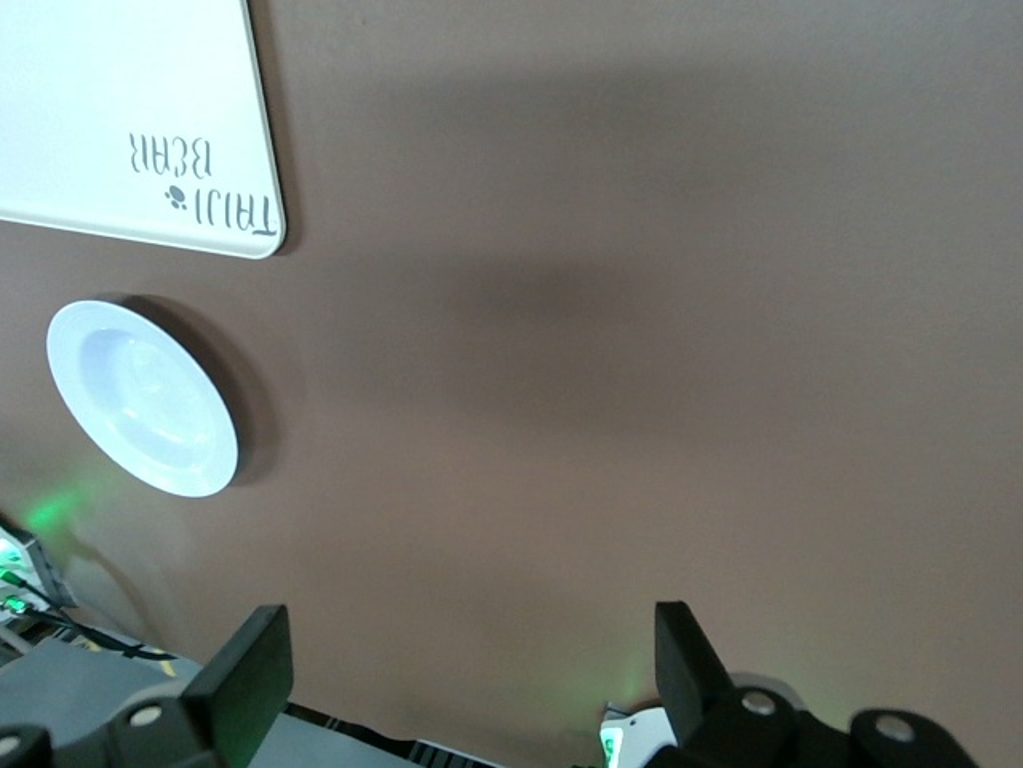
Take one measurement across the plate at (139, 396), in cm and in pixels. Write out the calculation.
Physical span ≈ 21.9 cm
Edge pixels: (57, 313), (228, 484)
Apparent span = √((228 − 57)² + (484 − 313)²) = 242 px
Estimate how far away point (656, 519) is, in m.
0.49
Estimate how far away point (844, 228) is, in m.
0.34
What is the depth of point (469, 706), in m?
0.72
